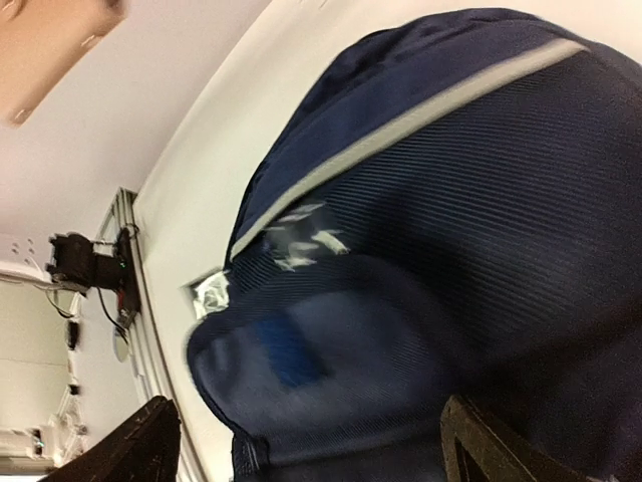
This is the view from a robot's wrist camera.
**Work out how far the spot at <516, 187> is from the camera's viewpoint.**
111 mm

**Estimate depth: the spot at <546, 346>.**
92 mm

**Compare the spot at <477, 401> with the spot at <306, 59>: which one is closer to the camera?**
the spot at <477, 401>

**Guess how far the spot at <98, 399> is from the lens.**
602 mm

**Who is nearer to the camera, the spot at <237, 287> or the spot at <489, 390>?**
the spot at <489, 390>

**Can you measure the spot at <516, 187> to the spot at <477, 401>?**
77 mm

